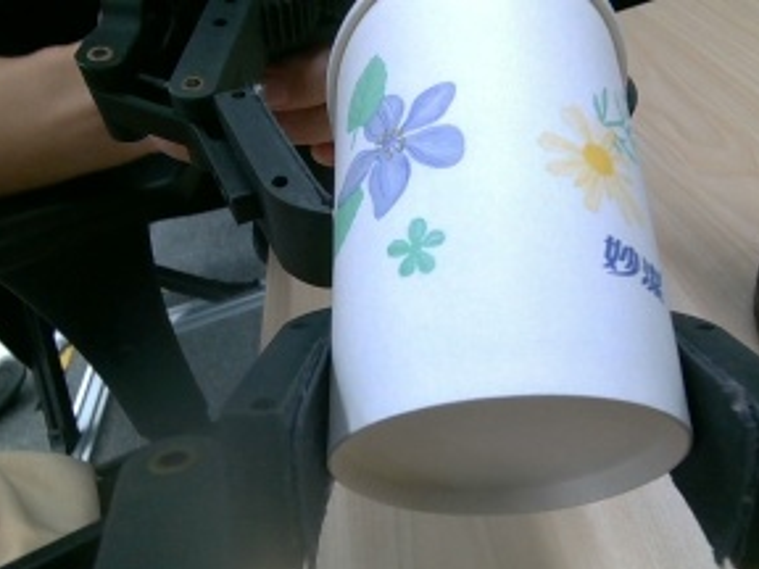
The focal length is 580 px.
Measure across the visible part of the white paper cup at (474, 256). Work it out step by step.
Physical span ≈ 4.2 cm
Edges: (336, 256), (657, 256)
Span in the image = 657 − 336 = 321 px
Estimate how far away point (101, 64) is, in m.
0.117
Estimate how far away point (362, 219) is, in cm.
7.2
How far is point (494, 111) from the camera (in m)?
0.070
